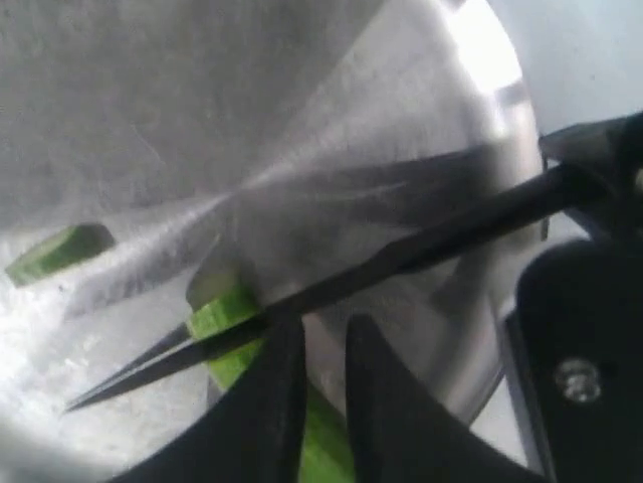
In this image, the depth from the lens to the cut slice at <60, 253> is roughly 16.1 cm.
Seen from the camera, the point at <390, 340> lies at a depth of 19.6 cm.
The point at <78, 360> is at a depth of 16.2 cm.
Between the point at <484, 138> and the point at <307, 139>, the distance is 8.0 cm.
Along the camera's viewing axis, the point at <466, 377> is 20.7 cm out.
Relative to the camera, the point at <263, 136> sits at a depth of 18.3 cm.
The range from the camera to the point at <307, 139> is 18.8 cm.
